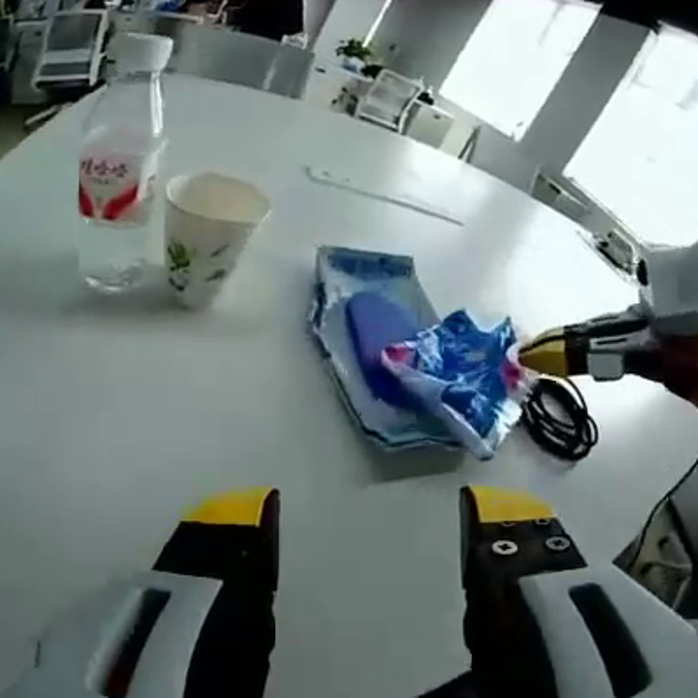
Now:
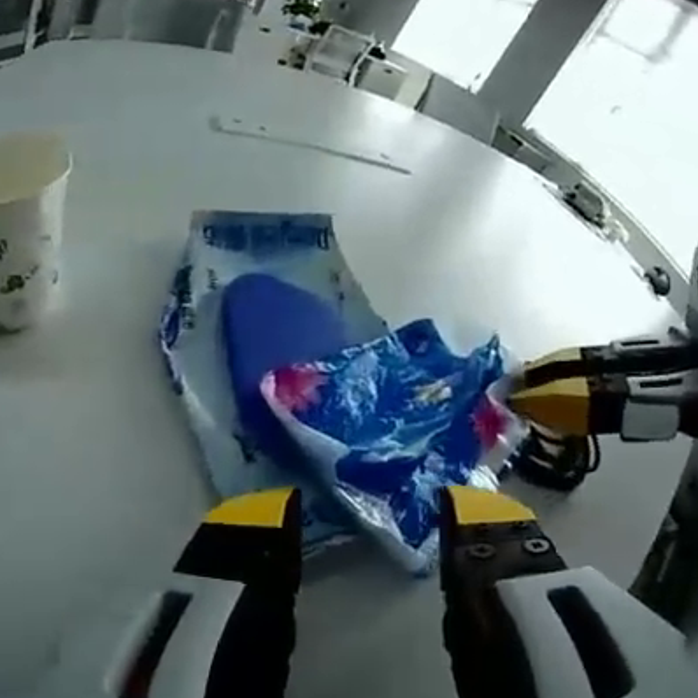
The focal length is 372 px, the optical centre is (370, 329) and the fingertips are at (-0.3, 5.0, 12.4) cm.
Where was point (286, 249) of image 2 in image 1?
[383, 276]
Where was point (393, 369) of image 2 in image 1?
[447, 343]
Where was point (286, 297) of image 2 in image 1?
[386, 308]
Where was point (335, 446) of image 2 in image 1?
[438, 383]
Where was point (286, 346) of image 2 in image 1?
[388, 337]
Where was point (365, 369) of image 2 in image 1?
[432, 344]
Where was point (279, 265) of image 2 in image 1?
[379, 286]
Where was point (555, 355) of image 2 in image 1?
[548, 332]
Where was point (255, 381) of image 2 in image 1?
[375, 355]
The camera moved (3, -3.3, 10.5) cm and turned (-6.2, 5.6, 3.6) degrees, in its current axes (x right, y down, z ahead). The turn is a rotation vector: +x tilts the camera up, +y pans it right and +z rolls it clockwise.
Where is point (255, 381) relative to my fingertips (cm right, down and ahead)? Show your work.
Same point in image 1: (375, 355)
Lens distortion: too large to triangulate
Depth ≈ 16.9 cm
Right of the camera ≈ -5.5 cm
Down from the camera ≈ 2.5 cm
Offset = (right, down, depth) - fingertips = (-5.5, 2.5, 16.9) - (-0.3, 5.0, 12.4) = (-5.2, -2.5, 4.5) cm
Between the fingers? no
